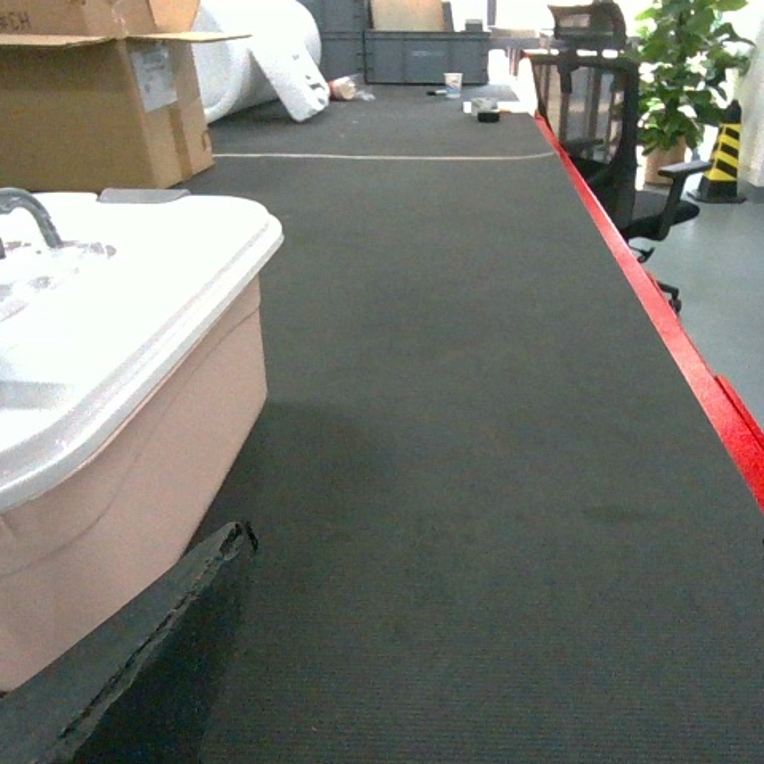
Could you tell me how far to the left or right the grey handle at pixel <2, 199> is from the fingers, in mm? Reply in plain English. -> Lining my fingers up with the grey handle at pixel <2, 199> takes a sideways move of 253 millimeters left.
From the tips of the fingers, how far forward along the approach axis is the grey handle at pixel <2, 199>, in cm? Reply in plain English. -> Counting only the direction the gripper points, the grey handle at pixel <2, 199> is ahead of the jaw tips by 27 centimeters.
